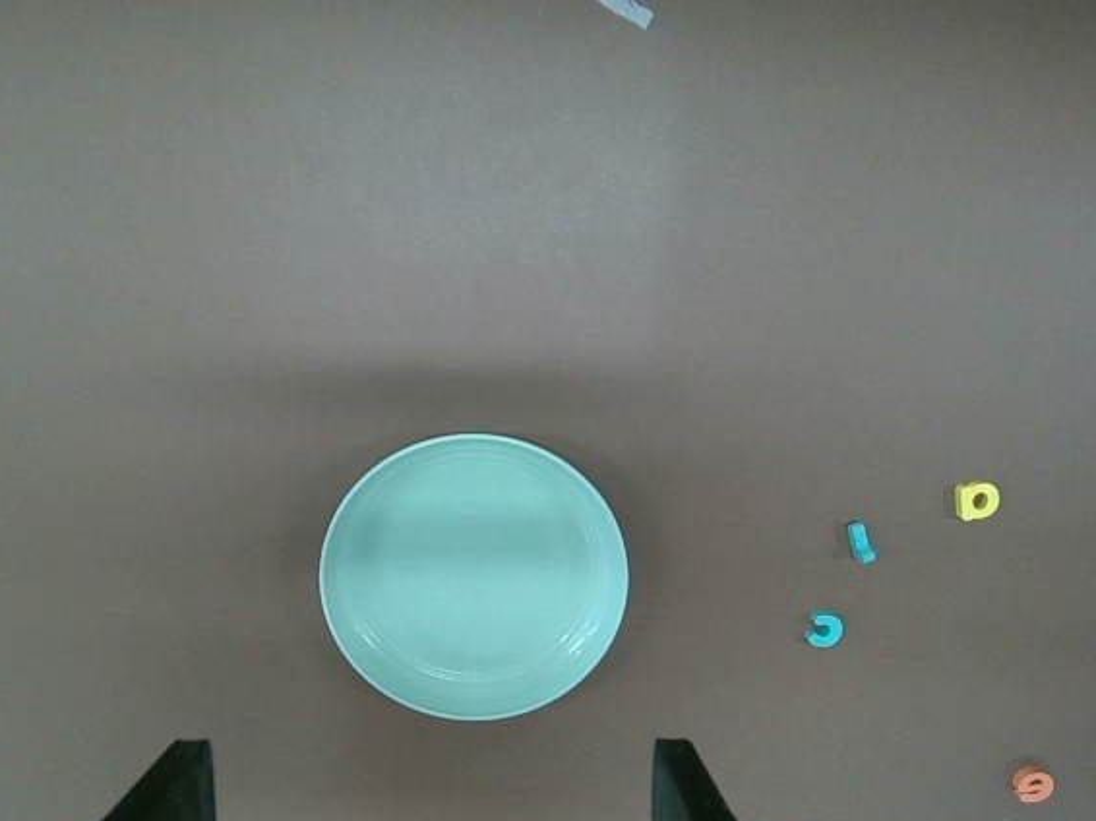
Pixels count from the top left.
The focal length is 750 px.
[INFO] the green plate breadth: 7.7 inches.
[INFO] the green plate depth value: 19.5 inches.
